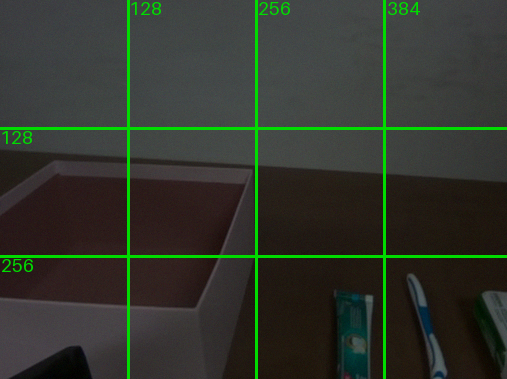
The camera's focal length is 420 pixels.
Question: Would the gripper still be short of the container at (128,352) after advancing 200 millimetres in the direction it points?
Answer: No.

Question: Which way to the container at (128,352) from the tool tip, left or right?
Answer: Left.

